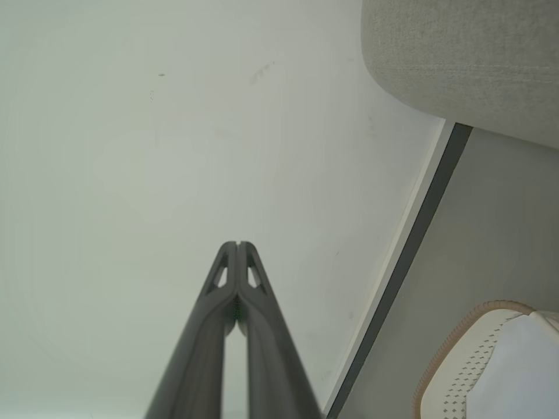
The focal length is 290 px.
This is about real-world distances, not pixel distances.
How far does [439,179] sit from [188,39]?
1.808 feet

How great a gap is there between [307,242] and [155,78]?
44.1 centimetres

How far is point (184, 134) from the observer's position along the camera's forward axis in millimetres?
513

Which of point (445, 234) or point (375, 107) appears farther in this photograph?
point (445, 234)

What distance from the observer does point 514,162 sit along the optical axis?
53.6 cm

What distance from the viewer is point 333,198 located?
618 mm

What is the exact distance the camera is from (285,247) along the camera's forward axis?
2.115 feet

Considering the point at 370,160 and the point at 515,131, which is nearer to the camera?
the point at 515,131

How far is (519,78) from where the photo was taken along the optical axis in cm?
19.6

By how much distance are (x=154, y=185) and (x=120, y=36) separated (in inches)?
9.88

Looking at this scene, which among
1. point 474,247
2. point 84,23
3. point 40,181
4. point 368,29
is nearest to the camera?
point 368,29

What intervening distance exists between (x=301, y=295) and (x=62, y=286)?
57.5 cm

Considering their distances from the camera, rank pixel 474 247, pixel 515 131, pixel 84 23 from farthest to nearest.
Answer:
pixel 474 247 → pixel 84 23 → pixel 515 131

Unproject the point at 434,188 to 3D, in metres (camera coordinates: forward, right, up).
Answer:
(0.644, 0.321, 0.042)

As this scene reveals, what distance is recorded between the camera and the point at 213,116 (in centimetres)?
51.2

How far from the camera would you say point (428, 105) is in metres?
0.326

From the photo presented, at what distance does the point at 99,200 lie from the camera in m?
0.529

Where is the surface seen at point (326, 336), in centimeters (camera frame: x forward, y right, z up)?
(78.1, 12.9, -35.3)

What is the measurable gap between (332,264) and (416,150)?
29.7 centimetres

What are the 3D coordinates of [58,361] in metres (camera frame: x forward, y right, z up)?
(0.668, -0.611, -0.420)

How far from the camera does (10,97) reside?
0.432 meters

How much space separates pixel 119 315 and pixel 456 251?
0.786 meters
